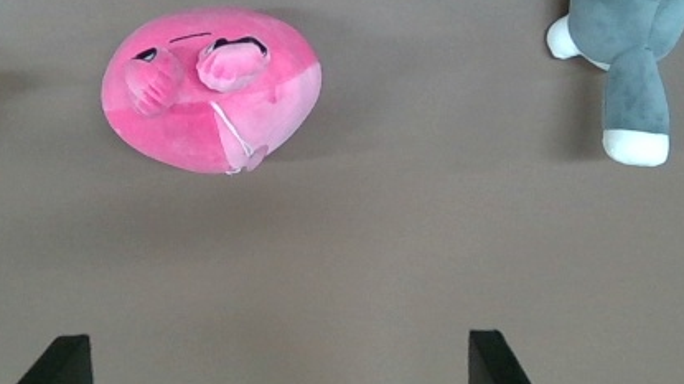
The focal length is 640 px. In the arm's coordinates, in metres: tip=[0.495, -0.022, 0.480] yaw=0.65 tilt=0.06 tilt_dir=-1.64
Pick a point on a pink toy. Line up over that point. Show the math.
Pink toy: at (208, 88)
Spot straight below the gripper: (328, 92)
Gap right in the image ≈ -0.087 m
Gap up in the image ≈ 0.025 m
Image right, in the arm's axes = (cos(yaw), sin(yaw)) = (cos(0.65), sin(0.65)) = (0.796, 0.605)
Image up, in the arm's axes = (-sin(yaw), cos(yaw)) = (-0.605, 0.796)
Move = gap right * image right + gap up * image up = -0.087 * (0.796, 0.605) + 0.025 * (-0.605, 0.796) = (-0.084, -0.033) m
Goal = tip + move = (0.495, -0.022) + (-0.084, -0.033) = (0.411, -0.055) m
Length of the move = sqrt((-0.084)^2 + (-0.033)^2) = 0.090 m
Already lined up (within 0.02 m)? 0.090 >= 0.02, so no
